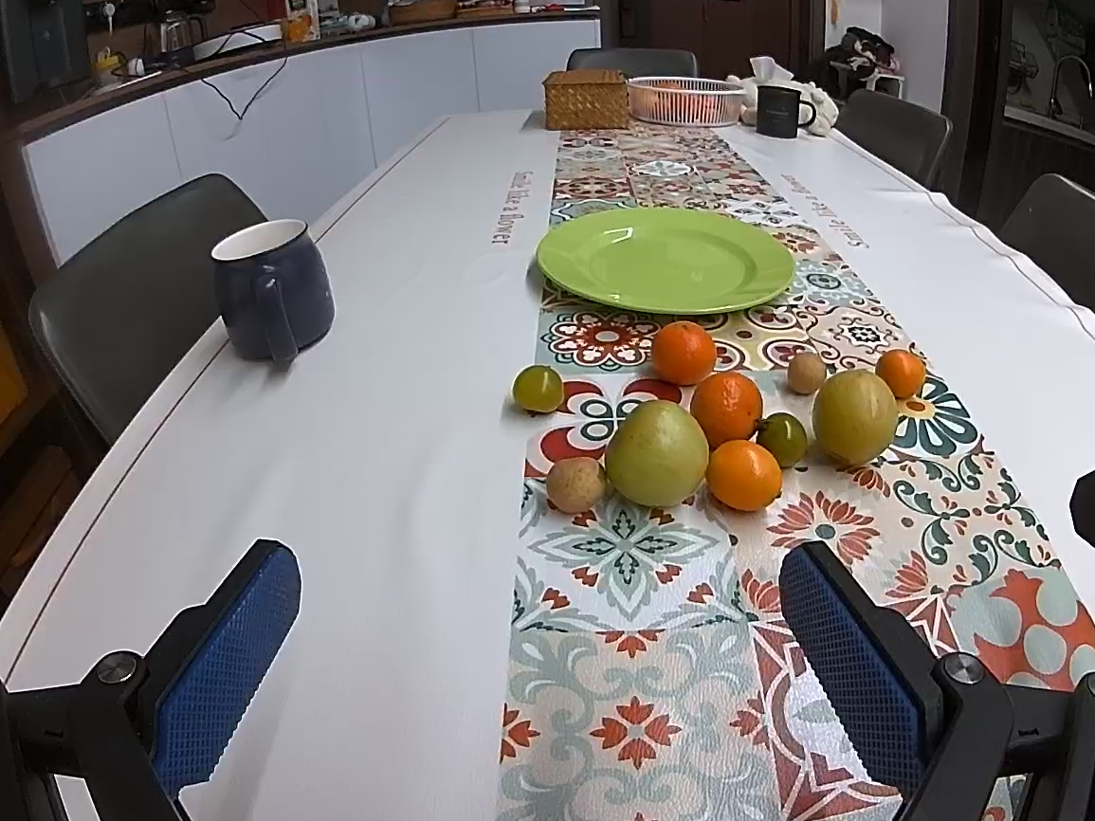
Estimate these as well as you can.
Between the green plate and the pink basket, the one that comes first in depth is the green plate.
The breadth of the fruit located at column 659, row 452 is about 0.046 meters.
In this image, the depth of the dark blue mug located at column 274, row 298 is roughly 0.357 meters.
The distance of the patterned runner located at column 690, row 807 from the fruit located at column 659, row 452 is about 0.148 meters.
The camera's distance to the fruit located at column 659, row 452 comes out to 0.249 meters.
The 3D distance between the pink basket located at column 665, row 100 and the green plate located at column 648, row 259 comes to 0.701 meters.
